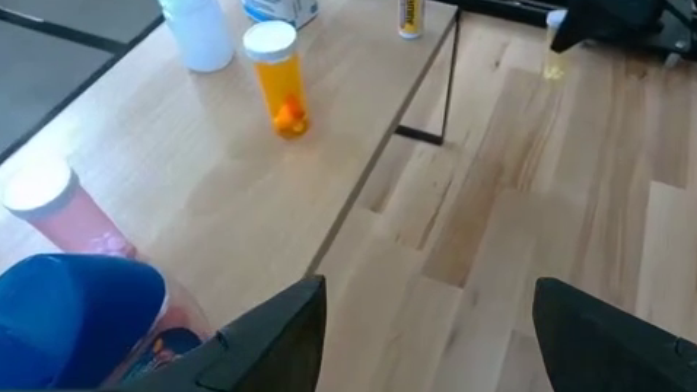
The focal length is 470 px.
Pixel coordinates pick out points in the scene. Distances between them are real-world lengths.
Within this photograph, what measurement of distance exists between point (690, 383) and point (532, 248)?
13.97 inches

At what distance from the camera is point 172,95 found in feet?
1.044

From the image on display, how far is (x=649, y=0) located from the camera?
49.0cm

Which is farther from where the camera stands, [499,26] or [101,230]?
[499,26]

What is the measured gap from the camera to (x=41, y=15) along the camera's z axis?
2312 mm

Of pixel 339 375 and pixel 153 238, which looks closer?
pixel 153 238

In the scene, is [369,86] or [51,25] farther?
[51,25]

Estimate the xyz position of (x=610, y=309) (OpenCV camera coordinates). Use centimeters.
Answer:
(4.9, 2.1, 8.2)

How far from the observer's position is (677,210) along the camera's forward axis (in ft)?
1.309

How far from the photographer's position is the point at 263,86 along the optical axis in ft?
0.873

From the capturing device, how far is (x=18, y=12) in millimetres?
2335

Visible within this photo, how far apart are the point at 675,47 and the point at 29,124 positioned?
2.040 metres

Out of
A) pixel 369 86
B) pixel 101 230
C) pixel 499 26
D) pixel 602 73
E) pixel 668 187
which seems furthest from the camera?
pixel 499 26

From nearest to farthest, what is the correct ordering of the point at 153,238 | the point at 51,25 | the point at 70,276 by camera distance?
the point at 70,276 → the point at 153,238 → the point at 51,25

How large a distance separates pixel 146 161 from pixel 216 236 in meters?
0.073

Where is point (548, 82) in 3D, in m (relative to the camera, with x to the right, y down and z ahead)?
(0.225, -0.128, 0.515)

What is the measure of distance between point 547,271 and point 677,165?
0.188m

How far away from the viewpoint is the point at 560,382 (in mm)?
88

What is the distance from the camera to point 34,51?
2.136 meters

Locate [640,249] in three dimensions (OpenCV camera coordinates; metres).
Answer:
(0.252, 0.046, 0.380)

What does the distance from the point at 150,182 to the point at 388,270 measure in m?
0.198

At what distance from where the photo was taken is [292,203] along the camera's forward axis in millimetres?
258
